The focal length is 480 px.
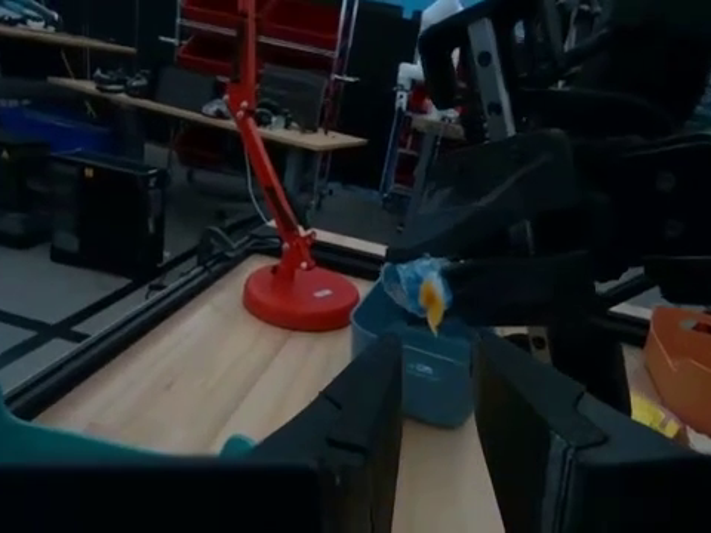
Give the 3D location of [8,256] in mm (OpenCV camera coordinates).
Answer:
(-1648, -45, 2366)

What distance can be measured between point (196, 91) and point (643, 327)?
2.619m

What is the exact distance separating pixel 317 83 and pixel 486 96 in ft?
10.435

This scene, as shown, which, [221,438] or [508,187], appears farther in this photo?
[221,438]

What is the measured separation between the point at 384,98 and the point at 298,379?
11.280ft

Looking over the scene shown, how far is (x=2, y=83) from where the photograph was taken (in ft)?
9.293

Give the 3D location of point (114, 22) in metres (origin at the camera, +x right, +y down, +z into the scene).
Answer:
(-1.741, -1.769, 3.578)

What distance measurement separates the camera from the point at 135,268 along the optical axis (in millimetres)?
2383

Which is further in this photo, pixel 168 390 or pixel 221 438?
pixel 168 390

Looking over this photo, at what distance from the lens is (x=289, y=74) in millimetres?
3182

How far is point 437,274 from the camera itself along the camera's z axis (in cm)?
13.3

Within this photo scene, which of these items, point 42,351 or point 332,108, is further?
point 332,108

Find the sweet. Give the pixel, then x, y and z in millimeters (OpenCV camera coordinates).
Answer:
(418, 289), at (18, 7, 138)

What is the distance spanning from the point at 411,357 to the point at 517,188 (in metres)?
0.270

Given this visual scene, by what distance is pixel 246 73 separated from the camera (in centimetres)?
60.7

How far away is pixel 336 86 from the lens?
3434 millimetres

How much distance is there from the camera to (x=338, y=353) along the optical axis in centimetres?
53.3

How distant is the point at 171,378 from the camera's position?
44.6 centimetres
